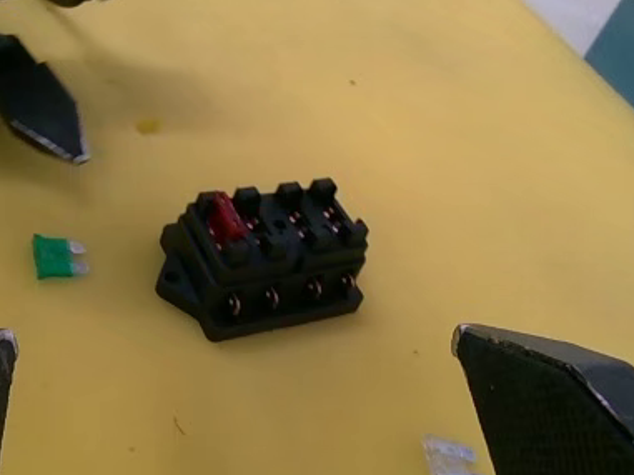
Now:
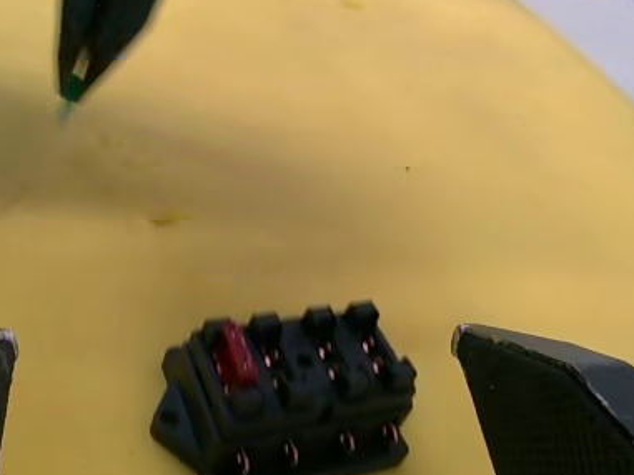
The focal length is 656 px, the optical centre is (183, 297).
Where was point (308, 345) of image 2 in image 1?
[281, 214]
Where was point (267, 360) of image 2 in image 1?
[249, 225]
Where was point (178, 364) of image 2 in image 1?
[175, 235]
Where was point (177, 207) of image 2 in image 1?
[158, 117]
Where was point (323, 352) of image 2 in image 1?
[293, 219]
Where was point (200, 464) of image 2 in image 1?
[199, 310]
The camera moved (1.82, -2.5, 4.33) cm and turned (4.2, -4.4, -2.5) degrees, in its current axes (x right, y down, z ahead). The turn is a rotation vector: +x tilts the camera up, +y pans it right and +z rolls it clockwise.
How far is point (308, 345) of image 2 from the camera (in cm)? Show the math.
Match in image 1: (281, 214)
Lens distortion: small
Without the rotation = (281, 214) rotated by (-4.2, 4.4, 2.5) degrees = (335, 267)
Disparity in y = 267 - 345 = -78 px
Pixels from centre = 267 - 297 = -30 px
Depth = (focal length * move down - pixels from centre * move ahead) / disparity = (656 * (-2.5) - (-30) * 4.33) / (-78) = (-1640 - (-129.9)) / (-78) = -1510.1 / (-78) = 19.4 cm
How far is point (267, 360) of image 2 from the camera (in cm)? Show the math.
Match in image 1: (249, 225)
Lens distortion: small
Without the rotation = (249, 225) rotated by (-4.2, 4.4, 2.5) degrees = (302, 277)
Disparity in y = 277 - 360 = -83 px
Pixels from centre = 277 - 297 = -20 px
Depth = (focal length * move down - pixels from centre * move ahead) / disparity = (656 * (-2.5) - (-20) * 4.33) / (-83) = (-1640 - (-86.6)) / (-83) = -1553.4 / (-83) = 18.7 cm
